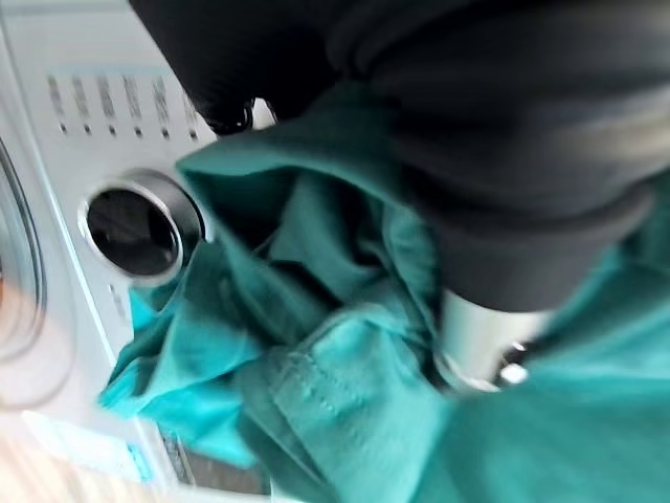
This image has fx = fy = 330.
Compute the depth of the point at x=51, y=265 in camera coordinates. 240 mm
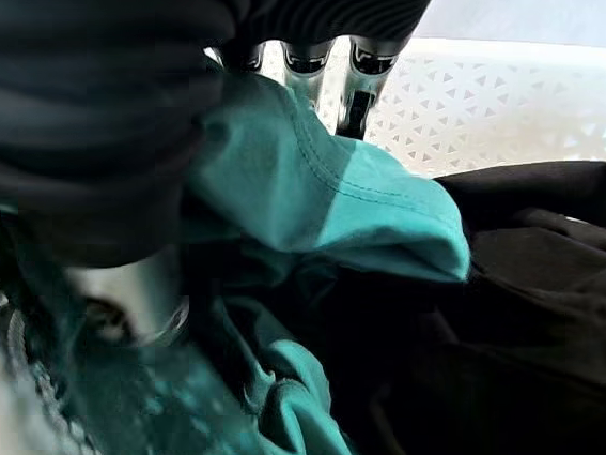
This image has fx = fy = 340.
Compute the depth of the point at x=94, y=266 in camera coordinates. 69 mm
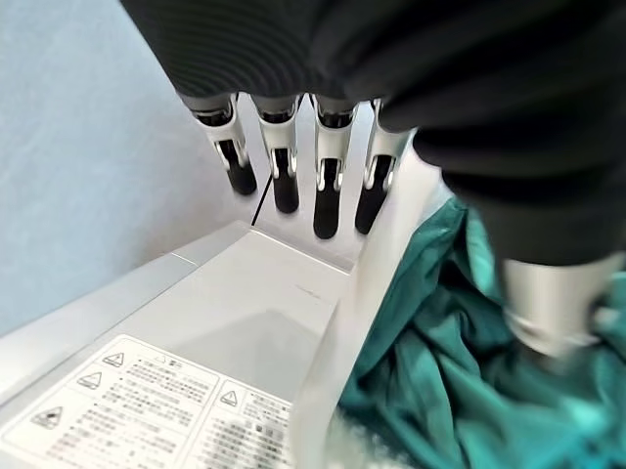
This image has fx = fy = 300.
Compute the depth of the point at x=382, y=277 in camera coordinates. 132 mm
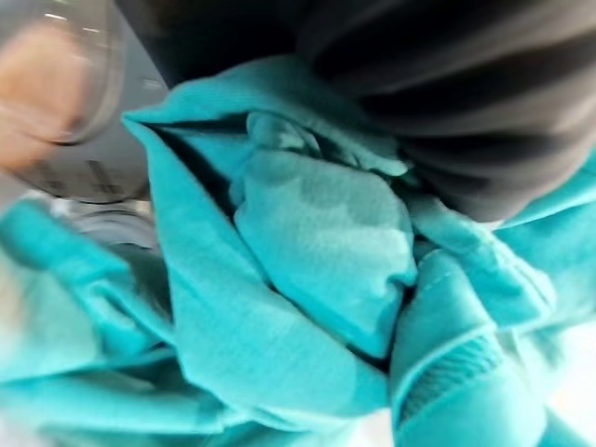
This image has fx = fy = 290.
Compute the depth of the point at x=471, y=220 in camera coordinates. 75 mm
